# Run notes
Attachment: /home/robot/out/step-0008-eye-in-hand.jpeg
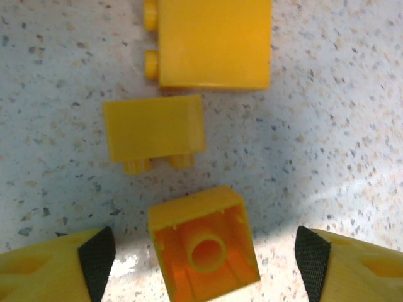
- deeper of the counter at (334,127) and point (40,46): the counter at (334,127)
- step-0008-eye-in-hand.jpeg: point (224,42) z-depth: 8.1 centimeters
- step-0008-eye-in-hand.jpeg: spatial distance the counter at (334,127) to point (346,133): 0.8 centimeters
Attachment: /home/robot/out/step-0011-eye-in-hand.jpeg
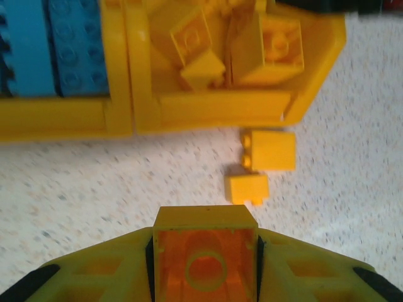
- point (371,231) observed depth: 23.0 centimeters
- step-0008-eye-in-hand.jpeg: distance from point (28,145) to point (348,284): 10.6 centimeters
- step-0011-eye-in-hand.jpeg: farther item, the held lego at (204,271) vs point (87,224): point (87,224)
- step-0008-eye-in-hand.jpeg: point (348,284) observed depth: 6.1 centimeters
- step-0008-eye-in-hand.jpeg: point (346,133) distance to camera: 11.4 centimeters
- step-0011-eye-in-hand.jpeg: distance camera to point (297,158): 21.6 centimeters
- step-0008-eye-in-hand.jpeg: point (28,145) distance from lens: 8.4 centimeters
